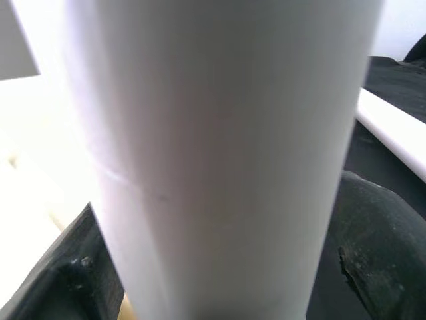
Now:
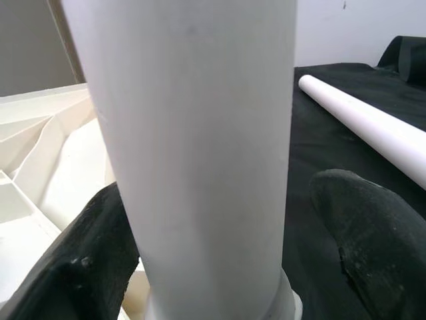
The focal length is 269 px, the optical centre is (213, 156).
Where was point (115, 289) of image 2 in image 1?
on the gripper
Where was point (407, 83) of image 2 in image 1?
out of view
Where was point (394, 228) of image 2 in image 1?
on the gripper
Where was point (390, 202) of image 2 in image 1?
on the gripper
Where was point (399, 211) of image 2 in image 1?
on the gripper
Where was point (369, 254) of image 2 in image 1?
on the gripper
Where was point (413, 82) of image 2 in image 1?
out of view
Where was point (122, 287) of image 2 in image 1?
on the gripper
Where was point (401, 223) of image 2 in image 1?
on the gripper
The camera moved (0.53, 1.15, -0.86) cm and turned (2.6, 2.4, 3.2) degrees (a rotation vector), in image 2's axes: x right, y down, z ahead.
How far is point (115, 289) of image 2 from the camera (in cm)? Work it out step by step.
In image 1: it moves with the camera, so can't triangulate
Depth ≈ 6.6 cm
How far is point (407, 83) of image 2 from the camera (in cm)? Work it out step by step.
In image 1: out of view, so can't triangulate
Depth ≈ 40.0 cm
